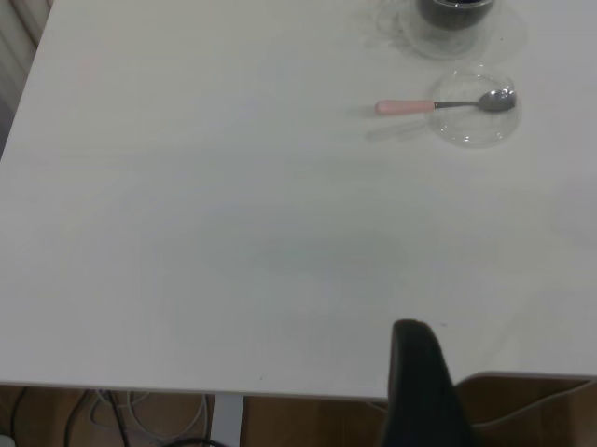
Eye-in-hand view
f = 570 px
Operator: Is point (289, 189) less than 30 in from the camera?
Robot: yes
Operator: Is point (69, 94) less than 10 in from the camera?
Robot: no
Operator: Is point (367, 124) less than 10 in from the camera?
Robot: no
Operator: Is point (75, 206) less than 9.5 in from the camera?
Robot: no
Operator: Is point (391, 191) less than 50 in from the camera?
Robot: yes
